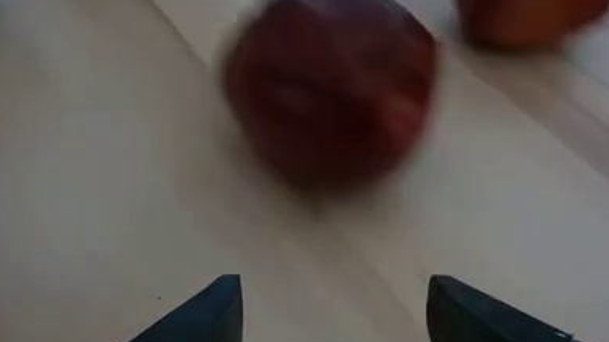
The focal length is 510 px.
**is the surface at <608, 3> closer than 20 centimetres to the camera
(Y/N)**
N

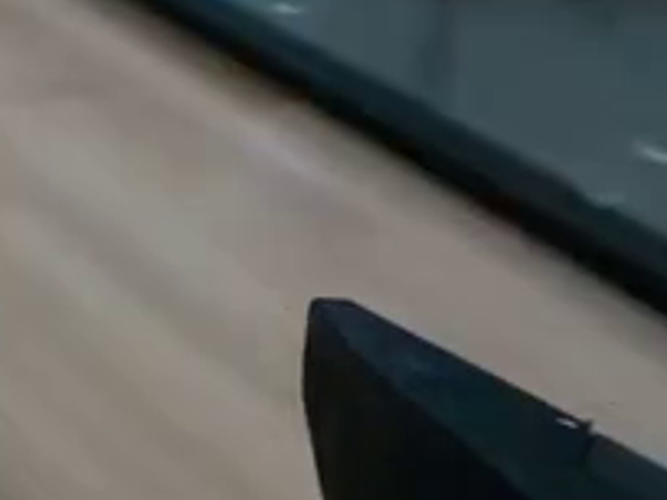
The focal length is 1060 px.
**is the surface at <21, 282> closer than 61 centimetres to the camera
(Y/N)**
Y

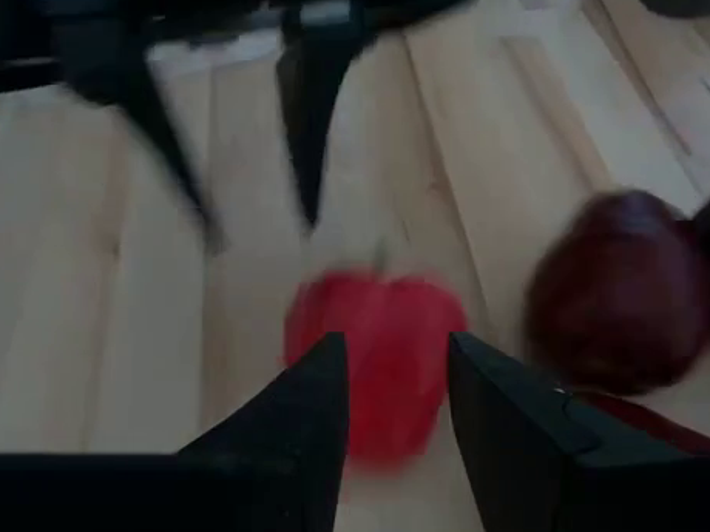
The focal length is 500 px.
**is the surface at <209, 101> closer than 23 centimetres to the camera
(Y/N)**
N

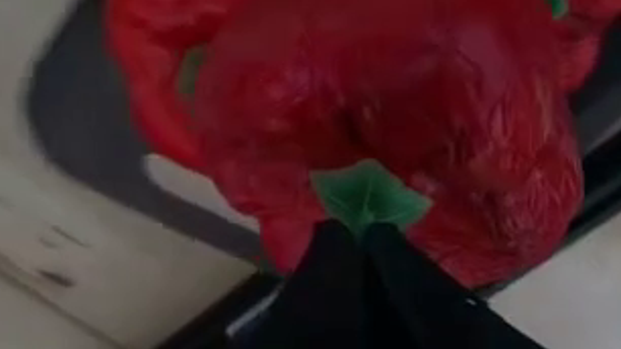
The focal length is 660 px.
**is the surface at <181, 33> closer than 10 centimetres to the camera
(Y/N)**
N

